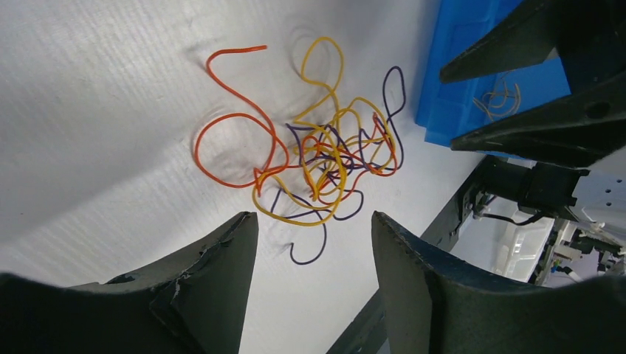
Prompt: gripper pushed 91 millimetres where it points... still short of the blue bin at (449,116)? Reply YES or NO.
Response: YES.

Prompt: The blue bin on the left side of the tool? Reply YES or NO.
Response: NO.

